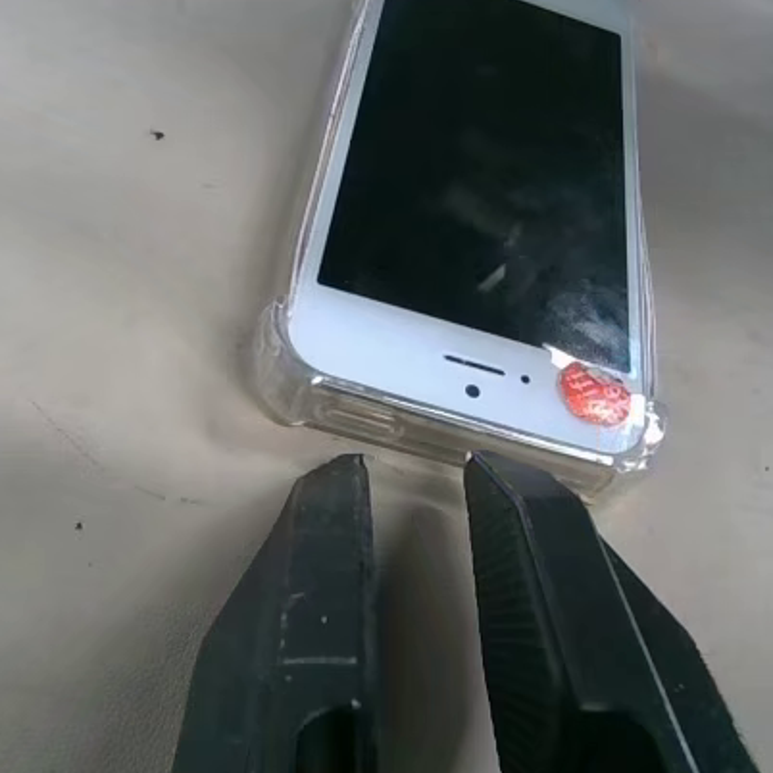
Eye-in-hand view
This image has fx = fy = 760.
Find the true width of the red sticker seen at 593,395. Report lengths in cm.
1.1
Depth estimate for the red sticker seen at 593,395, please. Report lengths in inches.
4.3
